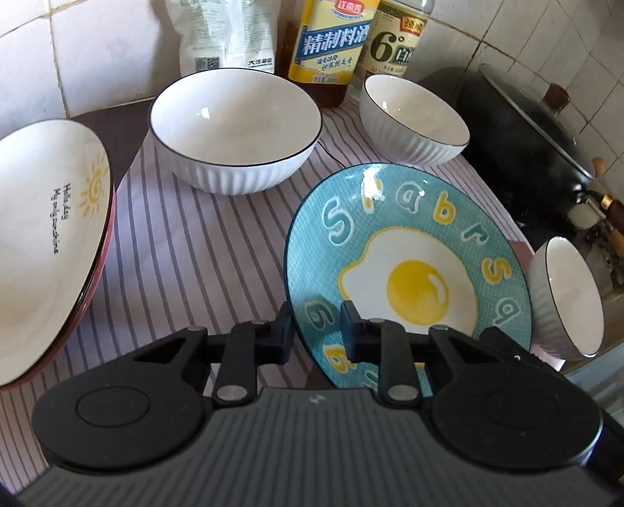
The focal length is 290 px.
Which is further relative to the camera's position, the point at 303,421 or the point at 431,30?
the point at 431,30

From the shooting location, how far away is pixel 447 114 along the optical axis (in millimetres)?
276

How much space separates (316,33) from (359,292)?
231 mm

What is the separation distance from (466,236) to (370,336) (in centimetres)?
17.3

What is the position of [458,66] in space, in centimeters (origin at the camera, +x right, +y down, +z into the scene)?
(25.6, -30.8, 39.8)

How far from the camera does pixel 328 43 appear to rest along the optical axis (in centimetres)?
23.4

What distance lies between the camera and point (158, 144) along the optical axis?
0.149 metres

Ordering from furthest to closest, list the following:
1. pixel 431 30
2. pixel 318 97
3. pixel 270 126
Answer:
pixel 431 30, pixel 318 97, pixel 270 126

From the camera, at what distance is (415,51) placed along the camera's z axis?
0.351m

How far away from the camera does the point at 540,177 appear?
0.277 metres

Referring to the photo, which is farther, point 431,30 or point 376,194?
point 431,30

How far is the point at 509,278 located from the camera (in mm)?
205

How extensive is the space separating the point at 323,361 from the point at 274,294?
0.060m

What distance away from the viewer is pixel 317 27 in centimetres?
21.6

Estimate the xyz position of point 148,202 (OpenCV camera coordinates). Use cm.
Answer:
(-12.0, -2.9, 18.9)

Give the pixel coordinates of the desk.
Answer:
(218, 250)

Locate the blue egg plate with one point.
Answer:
(406, 250)

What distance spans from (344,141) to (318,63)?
8.5 centimetres

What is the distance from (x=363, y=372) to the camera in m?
0.144
